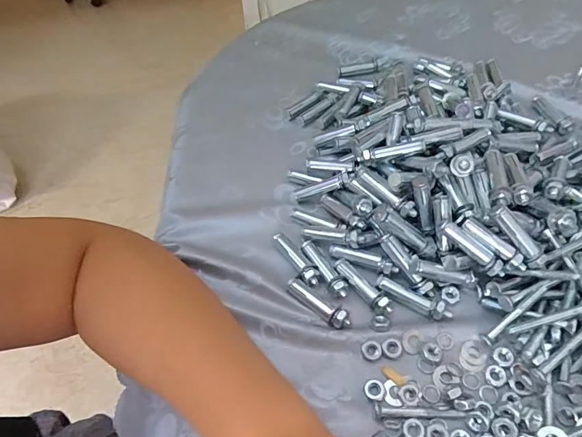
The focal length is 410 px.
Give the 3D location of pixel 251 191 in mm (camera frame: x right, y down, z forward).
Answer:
(-36, -25, 381)

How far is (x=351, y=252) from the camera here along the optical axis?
1.063 feet

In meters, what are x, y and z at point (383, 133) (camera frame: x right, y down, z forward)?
(0.082, -0.075, 0.367)

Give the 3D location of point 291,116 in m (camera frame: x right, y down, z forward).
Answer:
(0.001, -0.108, 0.440)

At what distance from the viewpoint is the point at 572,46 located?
1.608 ft

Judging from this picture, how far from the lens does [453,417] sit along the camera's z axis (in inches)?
9.90

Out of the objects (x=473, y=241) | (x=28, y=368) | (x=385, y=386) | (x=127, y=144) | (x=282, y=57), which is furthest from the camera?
(x=127, y=144)

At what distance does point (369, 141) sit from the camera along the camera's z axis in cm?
36.0

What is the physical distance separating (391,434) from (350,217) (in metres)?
0.156

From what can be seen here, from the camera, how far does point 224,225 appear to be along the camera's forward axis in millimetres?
361

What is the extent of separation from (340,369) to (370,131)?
8.12 inches

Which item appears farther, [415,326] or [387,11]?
[387,11]

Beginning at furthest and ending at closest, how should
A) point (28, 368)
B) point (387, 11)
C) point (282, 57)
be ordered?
point (28, 368) > point (387, 11) > point (282, 57)

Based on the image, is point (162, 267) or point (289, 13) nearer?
point (162, 267)

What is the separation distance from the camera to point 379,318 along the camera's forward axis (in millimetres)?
291

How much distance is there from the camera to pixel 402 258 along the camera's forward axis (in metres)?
0.306

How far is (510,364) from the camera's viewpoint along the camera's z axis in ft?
0.880

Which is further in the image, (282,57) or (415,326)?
(282,57)

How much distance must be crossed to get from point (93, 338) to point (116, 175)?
147.2cm

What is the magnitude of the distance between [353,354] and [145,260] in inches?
6.10

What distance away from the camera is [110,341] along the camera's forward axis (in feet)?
0.834

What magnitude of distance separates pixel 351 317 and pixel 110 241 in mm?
179

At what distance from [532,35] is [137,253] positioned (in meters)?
0.523
